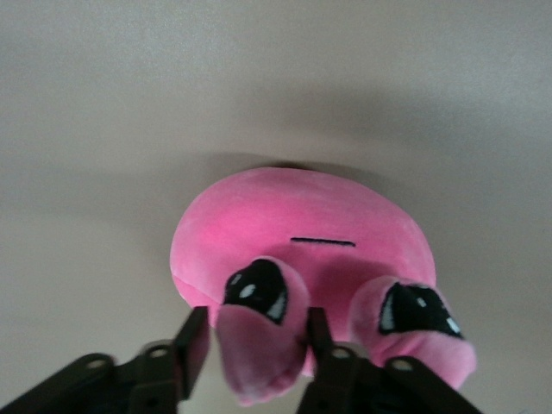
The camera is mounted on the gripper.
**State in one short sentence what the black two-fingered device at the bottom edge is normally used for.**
It is used for grasping and holding objects.

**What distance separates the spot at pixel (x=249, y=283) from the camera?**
153 mm.

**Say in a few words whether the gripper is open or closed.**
The gripper is open.

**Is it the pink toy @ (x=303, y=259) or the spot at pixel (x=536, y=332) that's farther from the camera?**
The spot at pixel (x=536, y=332).

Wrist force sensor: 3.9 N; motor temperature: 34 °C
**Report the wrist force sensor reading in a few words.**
3.9 N

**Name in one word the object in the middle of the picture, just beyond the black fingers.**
Plushie

